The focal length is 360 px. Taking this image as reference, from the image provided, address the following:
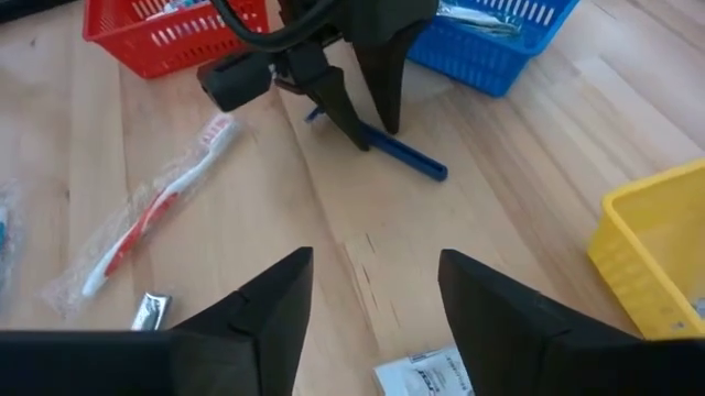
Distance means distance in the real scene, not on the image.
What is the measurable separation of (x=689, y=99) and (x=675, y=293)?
0.624ft

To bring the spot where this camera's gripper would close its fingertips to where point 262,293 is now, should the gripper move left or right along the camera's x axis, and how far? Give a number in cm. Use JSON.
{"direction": "left", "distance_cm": 2.9}

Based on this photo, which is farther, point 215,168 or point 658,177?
point 215,168

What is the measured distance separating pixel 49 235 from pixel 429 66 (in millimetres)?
323

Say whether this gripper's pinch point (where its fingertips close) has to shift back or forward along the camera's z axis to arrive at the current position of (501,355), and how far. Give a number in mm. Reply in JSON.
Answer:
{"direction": "back", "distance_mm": 38}

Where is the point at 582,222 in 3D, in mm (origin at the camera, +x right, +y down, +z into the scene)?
(148, 15, 226)

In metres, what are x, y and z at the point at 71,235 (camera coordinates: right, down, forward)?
(-0.206, 0.027, 0.261)

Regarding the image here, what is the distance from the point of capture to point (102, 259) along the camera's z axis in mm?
242

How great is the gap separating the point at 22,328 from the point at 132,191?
11.0 cm

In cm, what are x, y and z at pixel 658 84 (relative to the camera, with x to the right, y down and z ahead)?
(23.4, -8.8, 26.9)

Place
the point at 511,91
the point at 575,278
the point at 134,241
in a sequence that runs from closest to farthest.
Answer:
the point at 575,278
the point at 134,241
the point at 511,91

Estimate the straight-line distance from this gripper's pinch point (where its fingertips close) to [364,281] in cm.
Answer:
11.8

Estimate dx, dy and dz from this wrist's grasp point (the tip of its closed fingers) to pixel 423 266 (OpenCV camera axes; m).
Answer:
(0.035, 0.024, 0.114)

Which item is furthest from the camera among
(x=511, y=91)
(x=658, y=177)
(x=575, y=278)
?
(x=511, y=91)

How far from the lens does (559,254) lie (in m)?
0.218

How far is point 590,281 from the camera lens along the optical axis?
0.209 m

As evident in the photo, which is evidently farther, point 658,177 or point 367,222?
point 367,222

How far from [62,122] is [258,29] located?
0.195 m

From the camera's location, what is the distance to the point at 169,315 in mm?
225

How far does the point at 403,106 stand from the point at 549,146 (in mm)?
111

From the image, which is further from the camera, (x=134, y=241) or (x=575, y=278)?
(x=134, y=241)

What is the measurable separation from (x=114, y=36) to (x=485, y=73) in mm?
292

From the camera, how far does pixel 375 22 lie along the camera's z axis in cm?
16.4

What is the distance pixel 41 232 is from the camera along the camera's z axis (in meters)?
0.265

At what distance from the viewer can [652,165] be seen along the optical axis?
0.239 m

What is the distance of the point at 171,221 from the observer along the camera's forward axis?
25.7cm

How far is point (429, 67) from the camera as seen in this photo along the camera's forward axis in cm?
30.1
